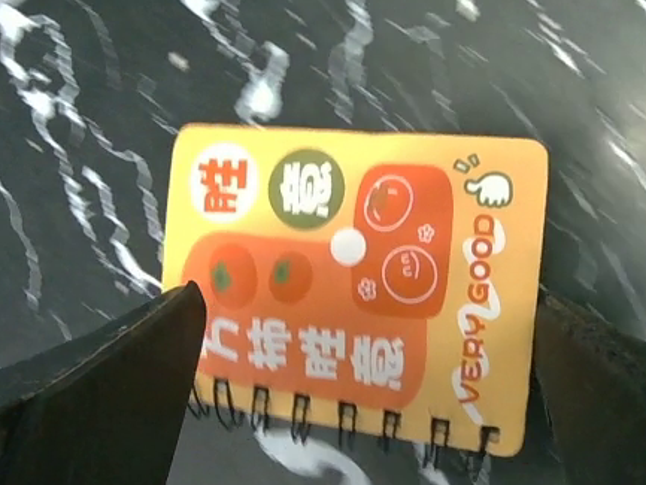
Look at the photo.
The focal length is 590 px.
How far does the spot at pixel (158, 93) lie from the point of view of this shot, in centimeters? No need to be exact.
Somewhere near 18 centimeters.
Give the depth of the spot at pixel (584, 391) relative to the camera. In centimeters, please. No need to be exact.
That's 11 centimeters.
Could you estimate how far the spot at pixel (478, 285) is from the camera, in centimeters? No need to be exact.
About 13 centimeters from the camera.
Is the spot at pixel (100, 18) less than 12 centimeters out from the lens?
Nope
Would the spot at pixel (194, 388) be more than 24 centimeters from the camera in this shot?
Nope
